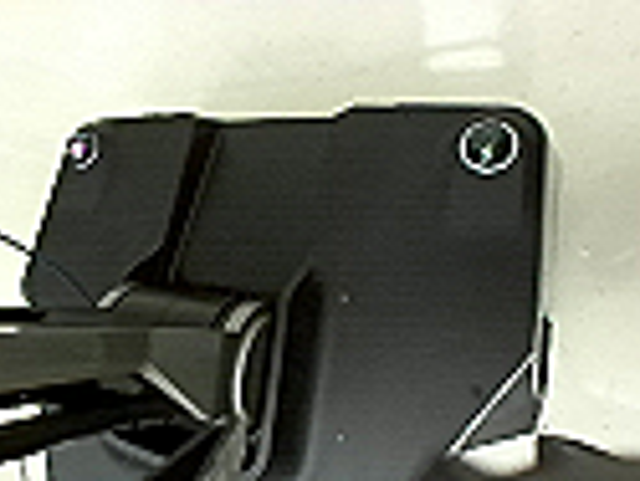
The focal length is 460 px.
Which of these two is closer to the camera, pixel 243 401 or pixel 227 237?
pixel 243 401

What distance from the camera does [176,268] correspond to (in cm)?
57.5

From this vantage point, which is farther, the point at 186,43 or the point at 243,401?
the point at 186,43

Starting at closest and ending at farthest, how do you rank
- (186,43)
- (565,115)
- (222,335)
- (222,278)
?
(222,335), (222,278), (565,115), (186,43)

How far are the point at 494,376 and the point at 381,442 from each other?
0.115 m

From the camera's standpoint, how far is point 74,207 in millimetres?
636

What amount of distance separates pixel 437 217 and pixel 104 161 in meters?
0.460

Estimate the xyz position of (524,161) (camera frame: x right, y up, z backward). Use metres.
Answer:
(0.193, 0.075, -0.437)

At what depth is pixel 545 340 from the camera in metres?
0.421

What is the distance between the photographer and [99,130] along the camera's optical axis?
649 millimetres

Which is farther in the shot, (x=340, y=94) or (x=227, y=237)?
(x=340, y=94)

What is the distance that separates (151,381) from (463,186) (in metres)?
0.327

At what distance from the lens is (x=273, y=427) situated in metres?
0.424

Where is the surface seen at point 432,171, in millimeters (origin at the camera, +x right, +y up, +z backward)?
(113, 70, -464)

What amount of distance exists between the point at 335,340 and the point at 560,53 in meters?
0.583

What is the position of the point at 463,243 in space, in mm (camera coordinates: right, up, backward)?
(136, -2, -440)

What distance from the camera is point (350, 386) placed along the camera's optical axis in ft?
1.422

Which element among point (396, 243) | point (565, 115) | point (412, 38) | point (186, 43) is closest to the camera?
point (396, 243)

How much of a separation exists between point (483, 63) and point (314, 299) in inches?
20.68

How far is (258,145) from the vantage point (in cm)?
60.6

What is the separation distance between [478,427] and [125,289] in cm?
36.2

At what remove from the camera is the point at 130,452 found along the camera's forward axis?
1.522 feet

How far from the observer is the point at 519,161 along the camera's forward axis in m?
0.438
